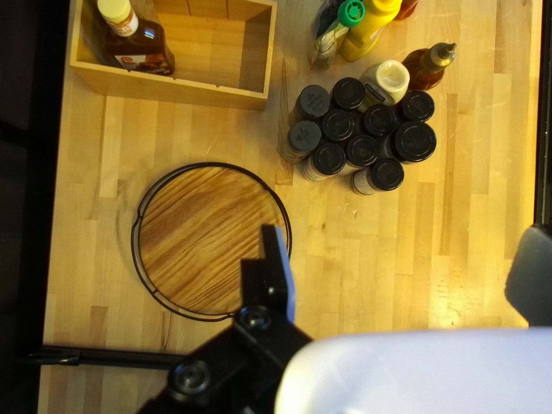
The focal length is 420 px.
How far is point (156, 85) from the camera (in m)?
0.607
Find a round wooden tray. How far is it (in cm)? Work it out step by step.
Location: (205, 208)
Opposite edges: (152, 294), (258, 177)
Size in the image = √((258 − 152)² + (294 − 177)²) = 158 px
Real size ≈ 24.4 cm
Depth = focal length × real size ÷ size in the image = 420 × 24.4 ÷ 158 = 64.9 cm
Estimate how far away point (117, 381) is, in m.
0.667
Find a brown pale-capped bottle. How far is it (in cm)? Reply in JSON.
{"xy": [425, 62], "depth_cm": 53.6}
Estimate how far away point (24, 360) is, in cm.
63.4
